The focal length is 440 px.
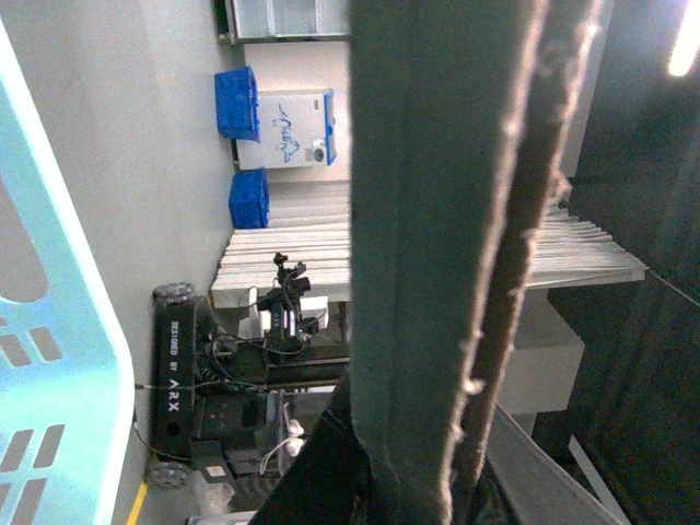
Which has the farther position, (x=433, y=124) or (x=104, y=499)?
(x=104, y=499)

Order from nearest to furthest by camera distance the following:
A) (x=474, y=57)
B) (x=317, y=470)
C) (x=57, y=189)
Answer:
(x=474, y=57)
(x=317, y=470)
(x=57, y=189)

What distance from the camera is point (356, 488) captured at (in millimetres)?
64

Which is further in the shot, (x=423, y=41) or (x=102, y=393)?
(x=102, y=393)

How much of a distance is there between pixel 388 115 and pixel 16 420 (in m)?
0.280

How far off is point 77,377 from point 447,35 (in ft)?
0.905

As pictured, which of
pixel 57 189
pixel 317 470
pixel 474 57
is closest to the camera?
pixel 474 57

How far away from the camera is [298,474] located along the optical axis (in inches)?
2.55

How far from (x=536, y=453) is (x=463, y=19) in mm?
63

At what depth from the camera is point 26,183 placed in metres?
0.194

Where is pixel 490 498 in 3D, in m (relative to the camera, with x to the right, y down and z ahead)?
(0.021, 0.034, 0.064)

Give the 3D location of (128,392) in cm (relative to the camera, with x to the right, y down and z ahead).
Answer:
(-12.9, 7.2, 25.2)

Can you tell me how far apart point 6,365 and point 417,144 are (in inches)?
11.16

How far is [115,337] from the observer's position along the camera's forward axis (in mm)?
243

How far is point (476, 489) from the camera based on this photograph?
65mm

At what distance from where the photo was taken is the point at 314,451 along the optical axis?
6.8 centimetres

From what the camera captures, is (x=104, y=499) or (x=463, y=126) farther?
(x=104, y=499)

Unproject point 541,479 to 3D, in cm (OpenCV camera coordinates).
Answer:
(2.9, 3.1, 6.4)

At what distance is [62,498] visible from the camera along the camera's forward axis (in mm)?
203

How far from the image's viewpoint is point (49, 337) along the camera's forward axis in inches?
9.27

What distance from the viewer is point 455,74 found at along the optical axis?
0.042 metres

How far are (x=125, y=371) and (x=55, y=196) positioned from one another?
0.109 m
